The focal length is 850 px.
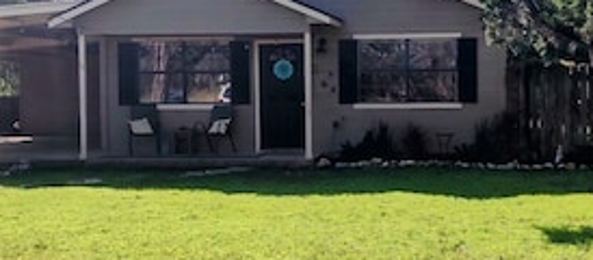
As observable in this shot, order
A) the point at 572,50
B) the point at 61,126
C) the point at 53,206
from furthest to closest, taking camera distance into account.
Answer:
the point at 61,126, the point at 572,50, the point at 53,206

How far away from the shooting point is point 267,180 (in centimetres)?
1221

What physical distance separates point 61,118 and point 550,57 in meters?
12.4

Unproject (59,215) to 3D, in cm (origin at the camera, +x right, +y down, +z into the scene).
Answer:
(-241, 87, 886)

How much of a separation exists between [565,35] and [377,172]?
396 cm

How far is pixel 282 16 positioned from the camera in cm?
1421

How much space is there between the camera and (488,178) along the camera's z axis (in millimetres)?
12118

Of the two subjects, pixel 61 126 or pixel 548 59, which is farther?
pixel 61 126

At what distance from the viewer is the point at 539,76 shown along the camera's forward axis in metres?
14.3

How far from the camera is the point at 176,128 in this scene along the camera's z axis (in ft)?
51.3

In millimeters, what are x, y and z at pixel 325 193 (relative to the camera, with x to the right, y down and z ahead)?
(373, 793, 10605)

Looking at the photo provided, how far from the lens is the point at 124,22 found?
577 inches

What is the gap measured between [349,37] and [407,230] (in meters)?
7.96

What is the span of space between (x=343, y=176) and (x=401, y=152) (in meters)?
2.49

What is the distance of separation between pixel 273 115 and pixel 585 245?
929 cm

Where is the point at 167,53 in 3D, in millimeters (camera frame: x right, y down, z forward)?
(-2345, -1414, 15660)

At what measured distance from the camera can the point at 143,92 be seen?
15.7 meters

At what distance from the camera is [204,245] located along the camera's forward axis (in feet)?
22.9

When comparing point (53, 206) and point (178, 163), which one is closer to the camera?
point (53, 206)

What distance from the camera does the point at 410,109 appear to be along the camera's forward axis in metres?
15.0

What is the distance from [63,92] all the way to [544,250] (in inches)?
643

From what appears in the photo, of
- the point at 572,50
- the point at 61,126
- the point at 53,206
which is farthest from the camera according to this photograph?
the point at 61,126

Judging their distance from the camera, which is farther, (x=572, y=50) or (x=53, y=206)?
(x=572, y=50)
